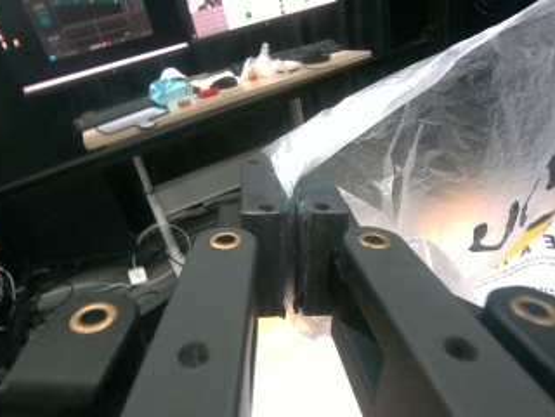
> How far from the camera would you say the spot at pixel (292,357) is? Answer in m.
The camera is 0.4 m from the spot at pixel (292,357).
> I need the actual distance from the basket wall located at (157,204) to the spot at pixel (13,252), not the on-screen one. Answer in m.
I can't see the basket wall here.
